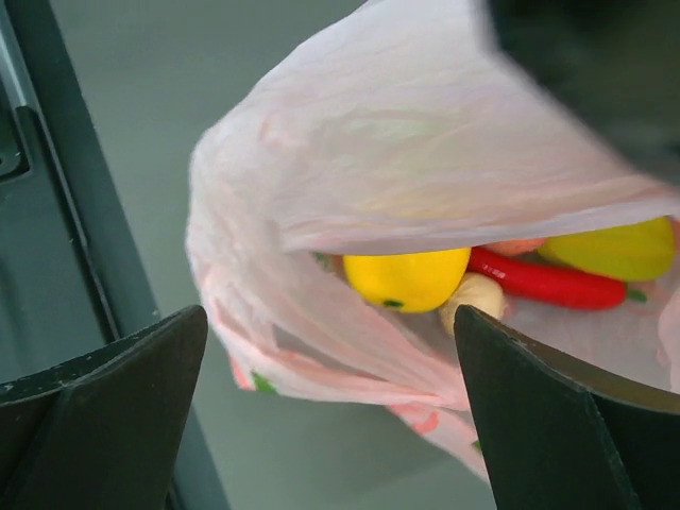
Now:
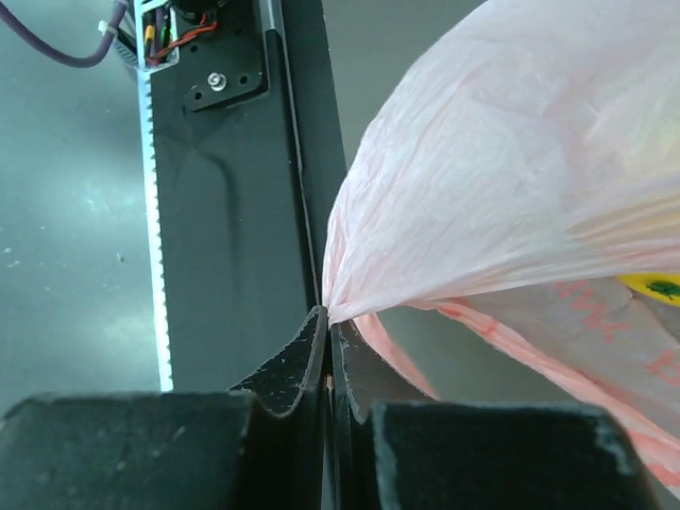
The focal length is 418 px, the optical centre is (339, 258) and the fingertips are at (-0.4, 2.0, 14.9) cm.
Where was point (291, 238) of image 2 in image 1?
[87, 316]
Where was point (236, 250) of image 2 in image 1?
[21, 339]
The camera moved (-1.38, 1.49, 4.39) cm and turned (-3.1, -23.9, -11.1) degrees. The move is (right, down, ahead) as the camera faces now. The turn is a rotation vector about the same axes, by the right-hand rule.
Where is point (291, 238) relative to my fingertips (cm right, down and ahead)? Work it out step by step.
Same point in image 1: (87, 316)
Lens distortion: small
Corrected for the turn = (87, 316) rotated by (3.1, 23.9, 11.1) degrees = (283, 259)
Disparity in y = 259 - 238 = 21 px
Pixels from centre = 259 - 258 = 1 px
Depth = (focal length × move down - pixels from centre × move ahead) / disparity = (418 × 1.49 - 1 × 4.39) / 21 = (622.82 - 4.39) / 21 = 618.43 / 21 = 29.4 cm
Right of the camera = (x - centre x) × depth / focal length = (291 - 339) × 29.4 / 418 = -3.4 cm
Down from the camera = (y - centre y) × depth / focal length = (238 - 258) × 29.4 / 418 = -1.4 cm
From the fingertips = (right, down, depth) - fingertips = (-3.4, -1.4, 29.4) - (-0.4, 2.0, 14.9) = (-3.0, -3.4, 14.5) cm
Is that point where the fingertips would close? no
